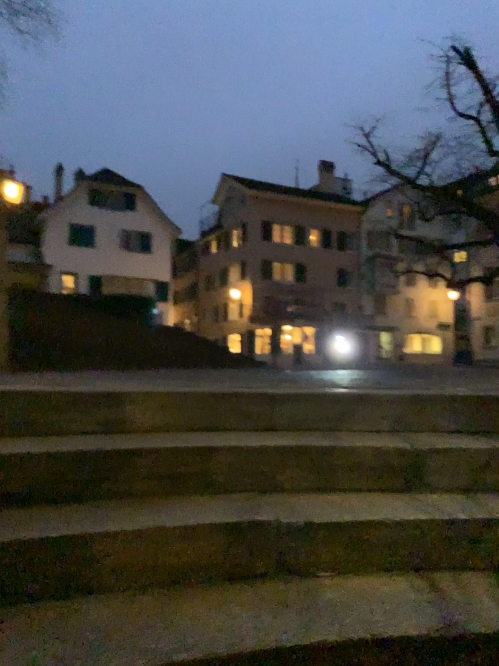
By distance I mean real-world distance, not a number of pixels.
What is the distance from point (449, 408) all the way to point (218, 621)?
4.63 feet

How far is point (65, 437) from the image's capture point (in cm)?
173

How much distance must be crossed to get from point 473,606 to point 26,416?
147 cm

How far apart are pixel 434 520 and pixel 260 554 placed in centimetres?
54

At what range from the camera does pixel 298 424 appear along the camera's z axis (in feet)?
7.32

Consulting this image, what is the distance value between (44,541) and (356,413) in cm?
134

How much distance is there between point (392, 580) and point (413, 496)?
0.34 metres

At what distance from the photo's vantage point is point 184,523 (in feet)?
4.89

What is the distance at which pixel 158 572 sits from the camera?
1.45 meters

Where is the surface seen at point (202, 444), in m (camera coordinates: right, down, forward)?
(-0.15, 0.39, 1.82)

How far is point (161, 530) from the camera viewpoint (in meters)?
1.47

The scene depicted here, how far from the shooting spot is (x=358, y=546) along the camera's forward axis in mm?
1588

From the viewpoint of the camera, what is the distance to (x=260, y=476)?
186 centimetres

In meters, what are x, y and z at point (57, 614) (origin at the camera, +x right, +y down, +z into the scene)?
(-0.44, 0.66, 1.27)

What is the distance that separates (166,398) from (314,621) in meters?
1.05

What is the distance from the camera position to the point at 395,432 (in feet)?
7.30

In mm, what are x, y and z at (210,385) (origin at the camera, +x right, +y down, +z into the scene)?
(-152, 237, 2230)

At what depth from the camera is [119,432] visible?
6.39 feet
